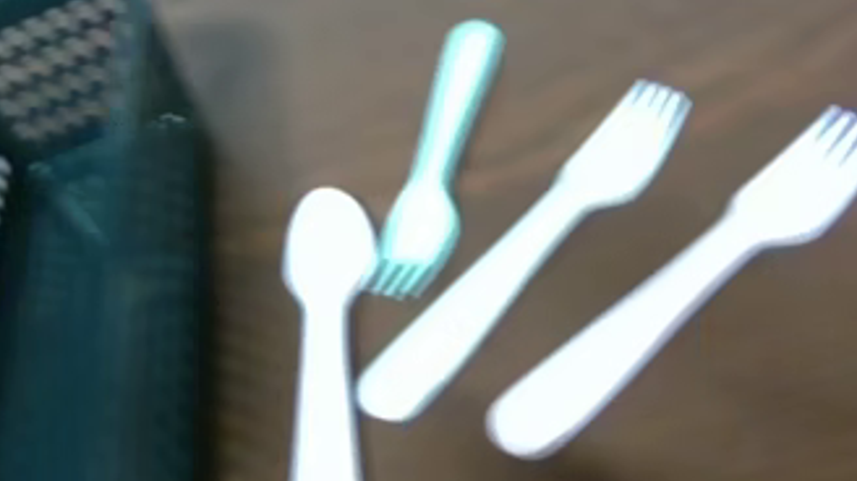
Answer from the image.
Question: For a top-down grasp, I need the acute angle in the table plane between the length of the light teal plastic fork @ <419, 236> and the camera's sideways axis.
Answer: 77 deg.

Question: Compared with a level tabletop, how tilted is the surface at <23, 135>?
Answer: 84 deg.

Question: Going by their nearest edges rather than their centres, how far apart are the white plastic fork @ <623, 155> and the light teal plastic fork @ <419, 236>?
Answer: 13 mm.

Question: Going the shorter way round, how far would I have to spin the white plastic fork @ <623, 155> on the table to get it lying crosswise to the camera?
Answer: 47 deg.

